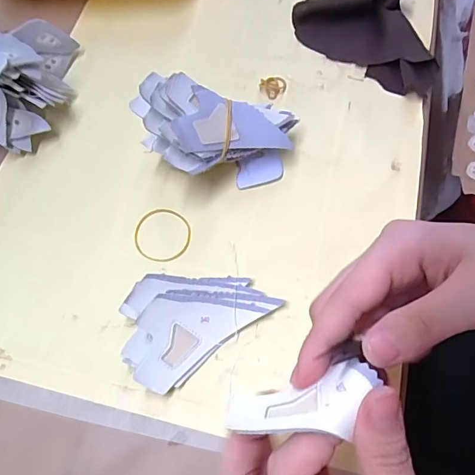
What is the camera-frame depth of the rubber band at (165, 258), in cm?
31.4
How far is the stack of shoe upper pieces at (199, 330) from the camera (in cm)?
28.1
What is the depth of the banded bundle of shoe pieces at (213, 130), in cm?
31.1
